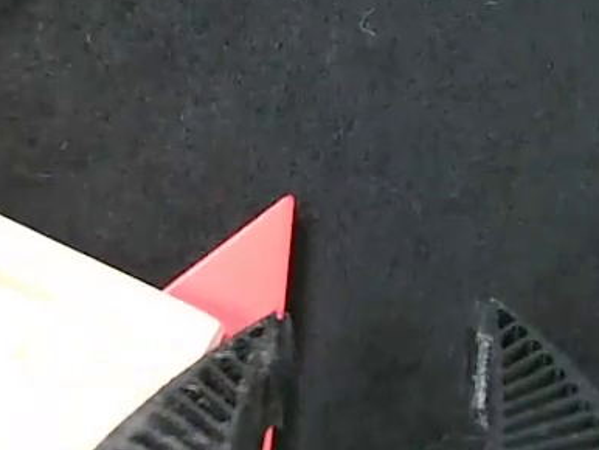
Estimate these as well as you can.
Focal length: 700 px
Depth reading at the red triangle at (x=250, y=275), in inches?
About 6.0 inches
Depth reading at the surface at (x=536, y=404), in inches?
About 4.0 inches
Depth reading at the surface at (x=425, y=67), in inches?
About 7.0 inches
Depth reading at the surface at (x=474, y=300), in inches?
About 6.4 inches
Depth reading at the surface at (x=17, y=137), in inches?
About 6.5 inches
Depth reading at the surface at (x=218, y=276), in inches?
About 5.9 inches
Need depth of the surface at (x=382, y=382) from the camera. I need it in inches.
About 6.1 inches
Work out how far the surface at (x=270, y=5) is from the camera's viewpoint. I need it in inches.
About 7.0 inches
